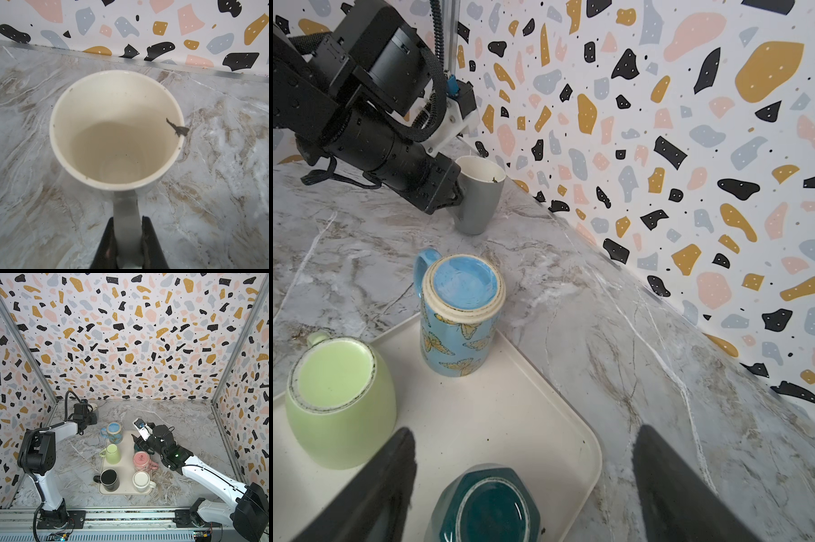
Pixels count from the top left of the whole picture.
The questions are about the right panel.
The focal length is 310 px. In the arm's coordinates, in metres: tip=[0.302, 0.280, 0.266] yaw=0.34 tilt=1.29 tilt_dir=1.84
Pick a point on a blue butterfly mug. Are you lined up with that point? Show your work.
Blue butterfly mug: at (460, 323)
Going straight down, the gripper lands at: (469, 528)
Error right in the image ≈ -0.026 m
Error up in the image ≈ 0.141 m
Image right, in the arm's axes = (cos(yaw), sin(yaw)) = (cos(0.34), sin(0.34)) = (0.943, 0.333)
Image up, in the arm's axes = (-sin(yaw), cos(yaw)) = (-0.333, 0.943)
Move = error right · image right + error up · image up = -0.026 · (0.943, 0.333) + 0.141 · (-0.333, 0.943) = (-0.071, 0.124) m
New position = tip + move = (0.302, 0.280) + (-0.071, 0.124) = (0.231, 0.404) m
Length of the move = √((-0.071)² + 0.124²) = 0.143 m
Lined up (within 0.02 m)? 0.143 ≥ 0.02, so no
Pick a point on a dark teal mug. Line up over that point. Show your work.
Dark teal mug: at (488, 507)
Going straight down, the gripper lands at: (469, 528)
Error right in the image ≈ 0.011 m
Error up in the image ≈ 0.011 m
Image right, in the arm's axes = (cos(yaw), sin(yaw)) = (cos(0.34), sin(0.34)) = (0.943, 0.333)
Image up, in the arm's axes = (-sin(yaw), cos(yaw)) = (-0.333, 0.943)
Move = error right · image right + error up · image up = 0.011 · (0.943, 0.333) + 0.011 · (-0.333, 0.943) = (0.007, 0.014) m
New position = tip + move = (0.302, 0.280) + (0.007, 0.014) = (0.309, 0.294) m
Length of the move = √(0.007² + 0.014²) = 0.016 m
Lined up already (within 0.02 m)? 0.016 < 0.02, so yes
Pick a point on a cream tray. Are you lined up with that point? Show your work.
Cream tray: at (521, 375)
Going straight down, the gripper lands at: (469, 528)
Error right in the image ≈ 0.058 m
Error up in the image ≈ 0.158 m
Image right, in the arm's axes = (cos(yaw), sin(yaw)) = (cos(0.34), sin(0.34)) = (0.943, 0.333)
Image up, in the arm's axes = (-sin(yaw), cos(yaw)) = (-0.333, 0.943)
Move = error right · image right + error up · image up = 0.058 · (0.943, 0.333) + 0.158 · (-0.333, 0.943) = (0.002, 0.168) m
New position = tip + move = (0.302, 0.280) + (0.002, 0.168) = (0.304, 0.448) m
Length of the move = √(0.002² + 0.168²) = 0.168 m
Lined up (within 0.02 m)? 0.168 ≥ 0.02, so no
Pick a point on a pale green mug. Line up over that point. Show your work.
Pale green mug: at (341, 403)
Going straight down, the gripper lands at: (469, 528)
Error right in the image ≈ -0.099 m
Error up in the image ≈ 0.065 m
Image right, in the arm's axes = (cos(yaw), sin(yaw)) = (cos(0.34), sin(0.34)) = (0.943, 0.333)
Image up, in the arm's axes = (-sin(yaw), cos(yaw)) = (-0.333, 0.943)
Move = error right · image right + error up · image up = -0.099 · (0.943, 0.333) + 0.065 · (-0.333, 0.943) = (-0.115, 0.028) m
New position = tip + move = (0.302, 0.280) + (-0.115, 0.028) = (0.187, 0.308) m
Length of the move = √((-0.115)² + 0.028²) = 0.118 m
Lined up already (within 0.02 m)? 0.118 ≥ 0.02, so no
